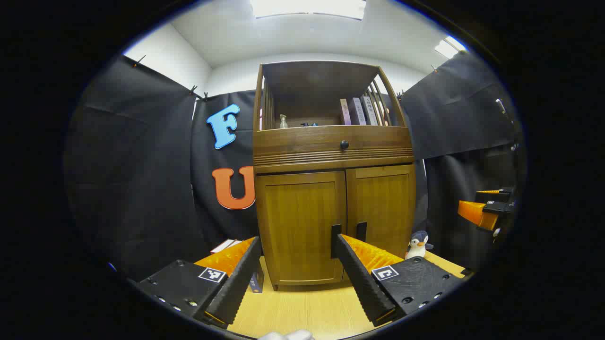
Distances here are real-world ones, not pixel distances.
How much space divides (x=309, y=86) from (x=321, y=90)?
0.073 meters

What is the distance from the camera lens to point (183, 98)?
0.691 meters

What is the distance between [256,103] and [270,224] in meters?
0.460

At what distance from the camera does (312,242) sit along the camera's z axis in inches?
16.88

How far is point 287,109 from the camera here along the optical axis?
807mm

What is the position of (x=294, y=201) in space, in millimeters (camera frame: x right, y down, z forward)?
(-16, 93, 432)

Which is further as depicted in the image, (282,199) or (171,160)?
(171,160)

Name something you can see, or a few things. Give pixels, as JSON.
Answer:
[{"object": "bench", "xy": [307, 307]}]

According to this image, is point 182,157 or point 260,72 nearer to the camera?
point 260,72

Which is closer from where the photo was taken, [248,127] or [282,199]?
[282,199]

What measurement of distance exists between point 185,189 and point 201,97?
806 millimetres

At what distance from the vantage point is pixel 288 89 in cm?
68.7

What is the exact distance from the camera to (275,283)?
43.6 cm

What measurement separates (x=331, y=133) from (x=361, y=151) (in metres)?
0.112

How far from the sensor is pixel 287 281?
0.435 meters

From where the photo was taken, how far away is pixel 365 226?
0.418 meters

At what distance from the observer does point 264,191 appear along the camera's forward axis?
432 millimetres

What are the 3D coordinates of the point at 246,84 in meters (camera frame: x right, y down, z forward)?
(-0.415, -0.798, 0.947)
